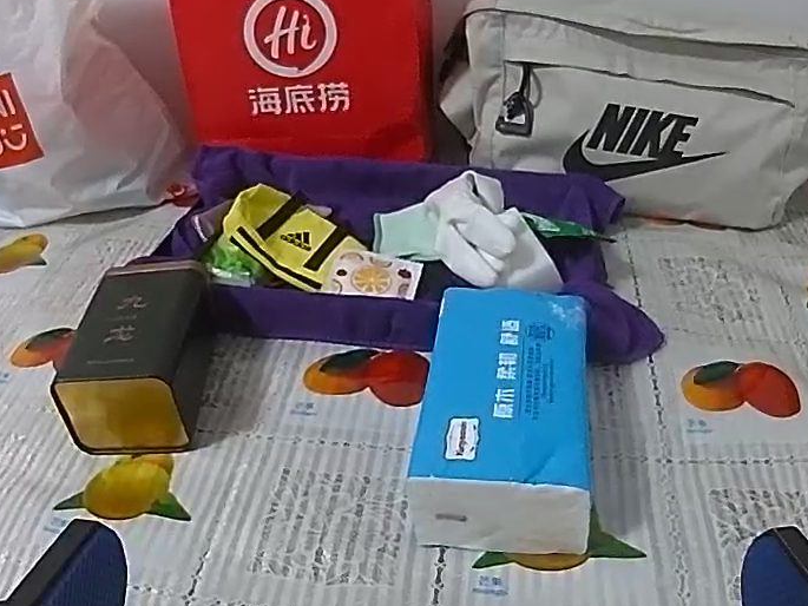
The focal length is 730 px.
> Which direction in the image, down or up, should the yellow-black sock be moved toward the blue tissue pack?
down
> Which horizontal direction does the yellow-black sock take toward the blue tissue pack in this image, right or left?
right
> in this photo, which way does the dark tea tin @ 132,362 have to slide to end up at the blue tissue pack: right or left?
right
> With respect to the camera, is the blue tissue pack moved farther or closer when it's brought to the yellow-black sock?
farther
> Is the blue tissue pack wider than 50 mm across? Write 1 for yes and 0 for no.
1
> Which direction on screen, down or up, brings the purple cloth tray @ 291,315 to the blue tissue pack?
down
> left or right: which way does the dark tea tin @ 132,362 go to reach the purple cloth tray @ 291,315?
right
